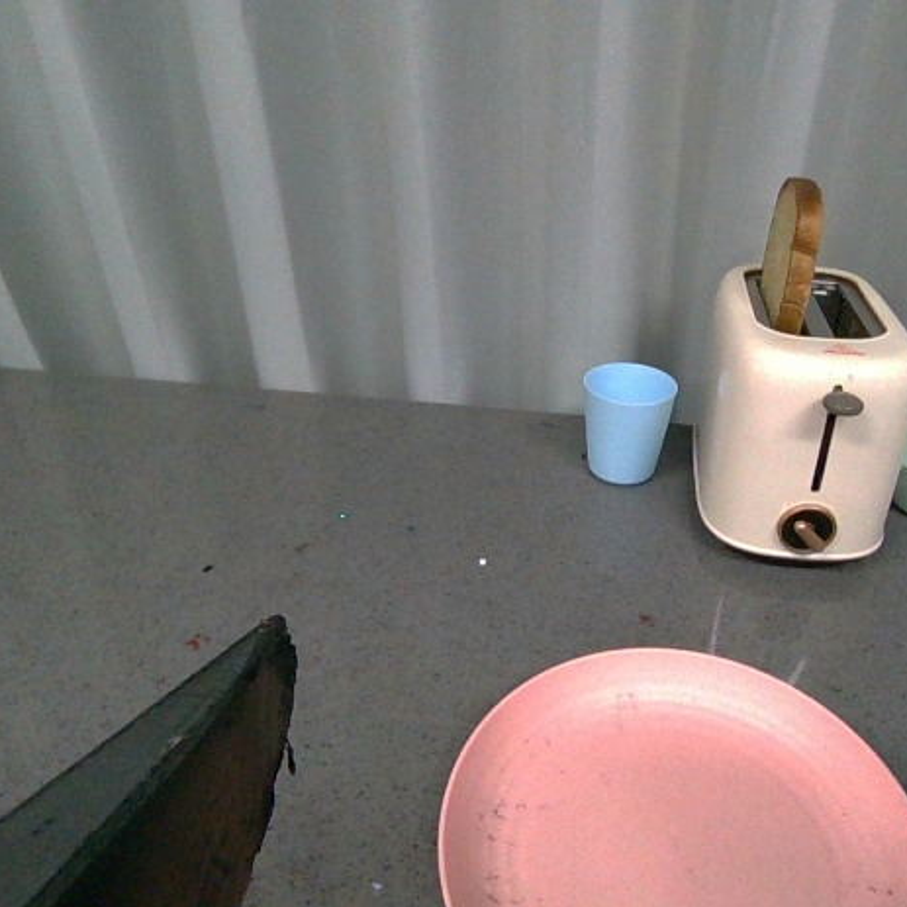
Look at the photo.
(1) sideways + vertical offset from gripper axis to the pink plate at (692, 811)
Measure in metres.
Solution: right: 0.067 m / down: 0.273 m
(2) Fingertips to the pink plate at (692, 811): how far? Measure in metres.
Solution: 0.334 m
